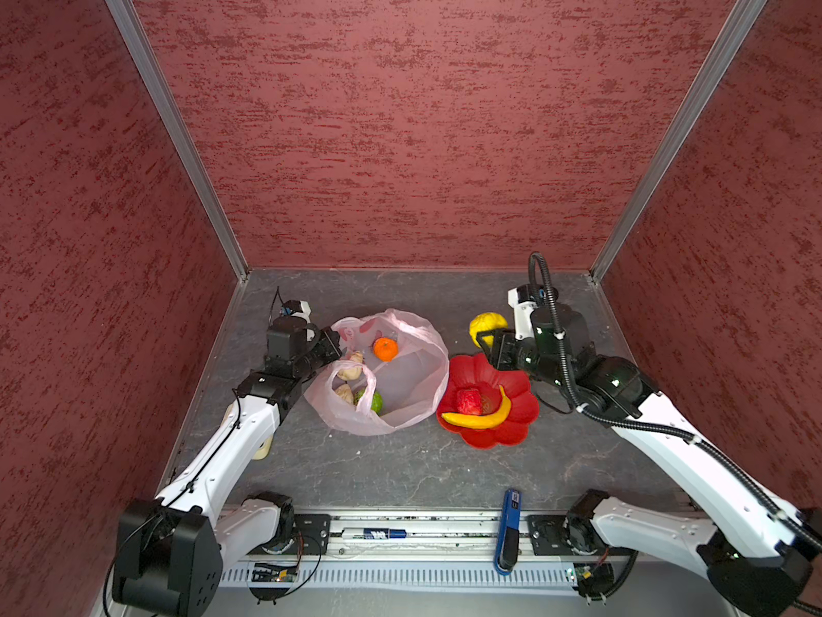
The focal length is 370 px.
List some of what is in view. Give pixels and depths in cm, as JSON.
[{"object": "blue black handheld device", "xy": [511, 528], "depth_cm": 73.4}]
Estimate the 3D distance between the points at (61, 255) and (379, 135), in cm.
67.3
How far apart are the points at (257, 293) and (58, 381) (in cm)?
60.5
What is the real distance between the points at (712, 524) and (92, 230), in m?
1.07
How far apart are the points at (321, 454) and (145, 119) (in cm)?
83.9
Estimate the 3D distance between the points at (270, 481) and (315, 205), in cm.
72.3
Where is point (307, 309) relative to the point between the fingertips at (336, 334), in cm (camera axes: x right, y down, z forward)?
-4.6, -5.6, -7.3
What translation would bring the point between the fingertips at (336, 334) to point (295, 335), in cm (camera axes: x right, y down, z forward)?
-3.1, -1.5, -21.5
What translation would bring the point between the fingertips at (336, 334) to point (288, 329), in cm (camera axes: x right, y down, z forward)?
-3.9, -2.5, -22.3
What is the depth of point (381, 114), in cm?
87.1
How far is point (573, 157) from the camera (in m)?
0.97
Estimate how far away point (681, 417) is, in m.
0.45
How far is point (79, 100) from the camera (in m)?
0.64
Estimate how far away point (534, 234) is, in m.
1.16
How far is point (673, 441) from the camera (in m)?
0.43
